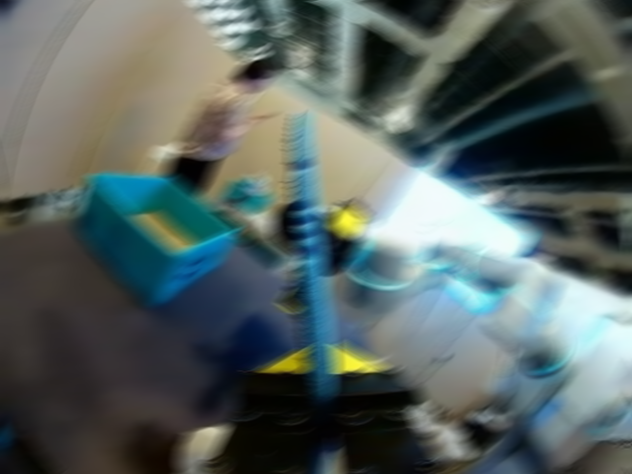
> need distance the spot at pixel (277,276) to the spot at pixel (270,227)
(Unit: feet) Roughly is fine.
3 ft
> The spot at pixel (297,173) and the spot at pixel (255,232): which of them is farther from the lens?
The spot at pixel (255,232)
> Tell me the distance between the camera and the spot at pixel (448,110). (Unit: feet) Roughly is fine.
15 ft
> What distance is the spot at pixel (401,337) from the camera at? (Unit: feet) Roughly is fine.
7 ft
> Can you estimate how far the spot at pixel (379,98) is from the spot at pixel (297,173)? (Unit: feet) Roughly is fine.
22 ft
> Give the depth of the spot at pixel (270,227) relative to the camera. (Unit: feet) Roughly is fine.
6 ft
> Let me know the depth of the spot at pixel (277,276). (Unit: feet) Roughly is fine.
3 ft
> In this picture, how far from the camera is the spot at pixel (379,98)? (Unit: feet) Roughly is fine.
19 ft
